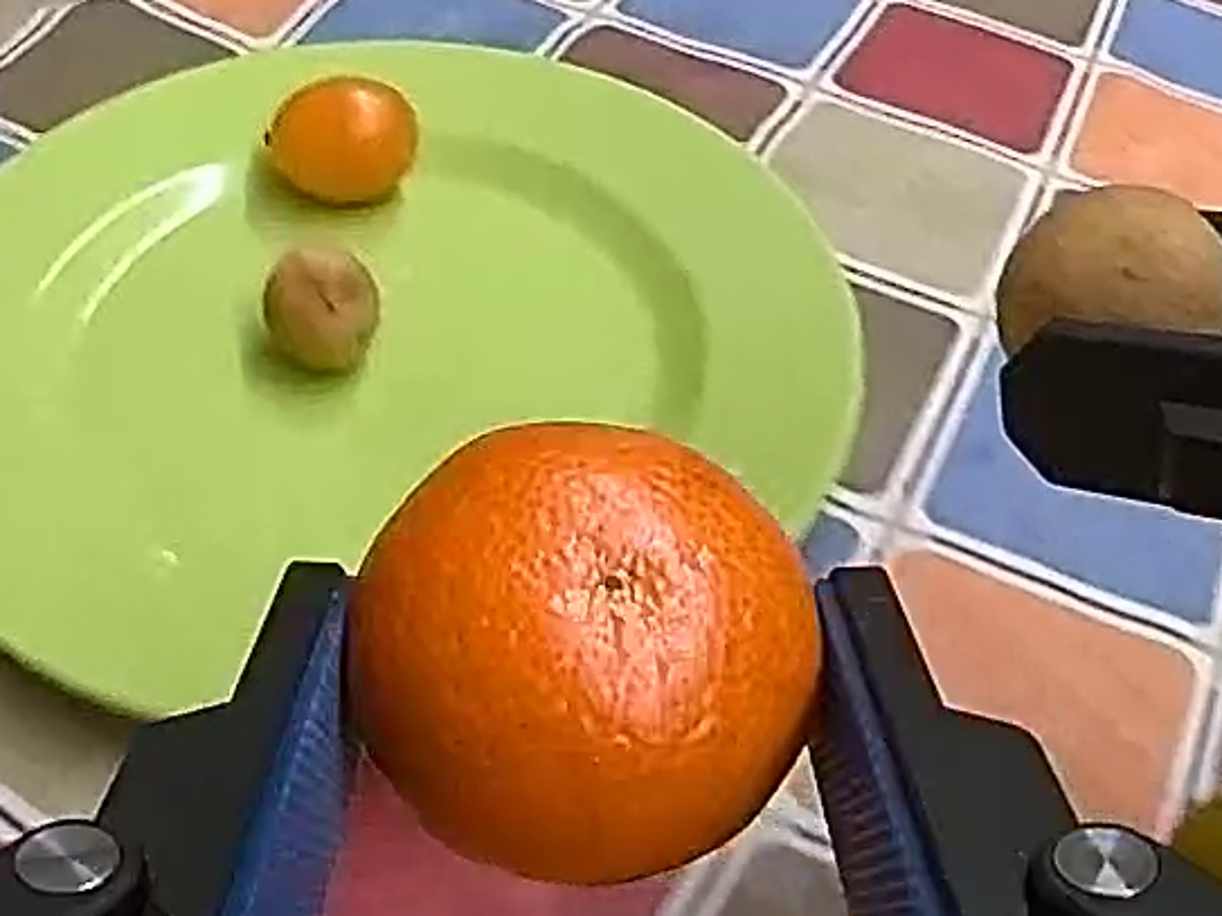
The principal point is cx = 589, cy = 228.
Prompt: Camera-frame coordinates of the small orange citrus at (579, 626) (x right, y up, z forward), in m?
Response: (0.000, -0.029, 0.104)

